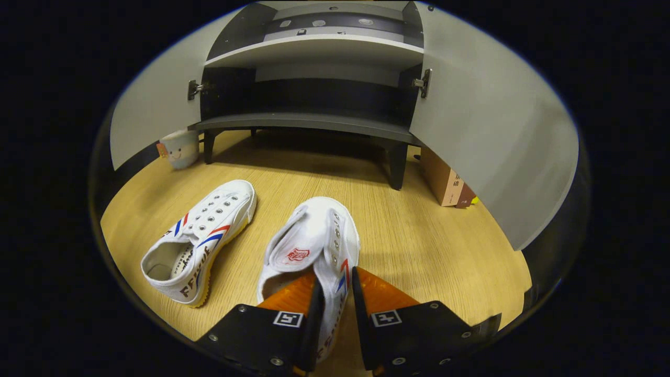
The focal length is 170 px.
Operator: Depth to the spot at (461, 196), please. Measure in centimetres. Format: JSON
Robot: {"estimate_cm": 28.0}
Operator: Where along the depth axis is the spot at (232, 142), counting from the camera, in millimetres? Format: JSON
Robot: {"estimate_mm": 492}
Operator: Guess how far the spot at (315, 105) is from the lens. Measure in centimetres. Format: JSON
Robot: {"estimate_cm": 45.8}
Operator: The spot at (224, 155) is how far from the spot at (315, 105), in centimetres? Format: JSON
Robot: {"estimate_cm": 32.7}
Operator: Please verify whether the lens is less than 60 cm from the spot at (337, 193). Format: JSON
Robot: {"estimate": true}
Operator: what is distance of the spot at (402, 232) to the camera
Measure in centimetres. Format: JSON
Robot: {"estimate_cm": 24.0}
